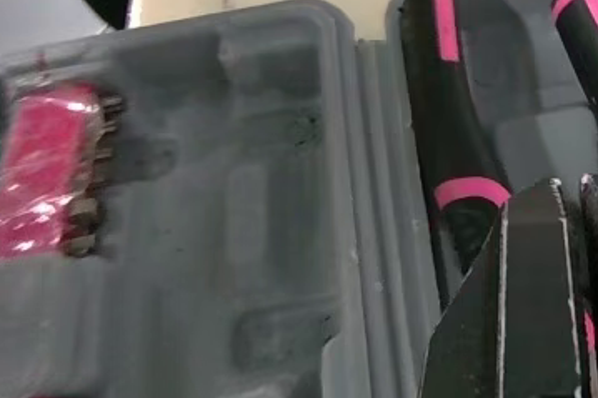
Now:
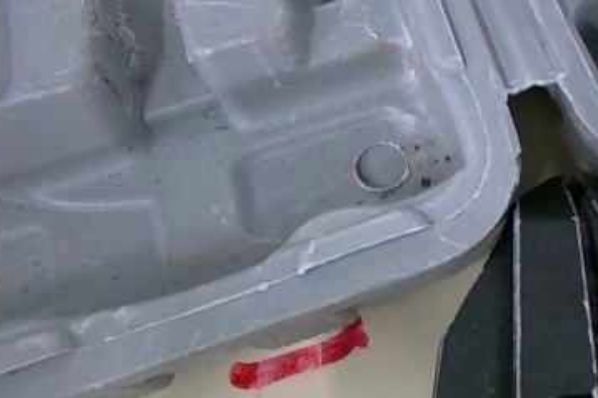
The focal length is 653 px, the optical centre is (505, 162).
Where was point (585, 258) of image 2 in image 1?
on the gripper
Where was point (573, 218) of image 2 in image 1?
on the gripper
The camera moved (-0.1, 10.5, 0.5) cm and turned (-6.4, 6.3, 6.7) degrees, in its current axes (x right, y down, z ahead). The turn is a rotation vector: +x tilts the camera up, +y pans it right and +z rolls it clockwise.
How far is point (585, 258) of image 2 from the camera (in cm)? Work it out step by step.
In image 1: it moves with the camera, so can't triangulate
Depth by eye ≈ 7.7 cm
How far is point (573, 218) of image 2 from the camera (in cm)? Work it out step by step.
In image 1: it moves with the camera, so can't triangulate
Depth by eye ≈ 8.4 cm
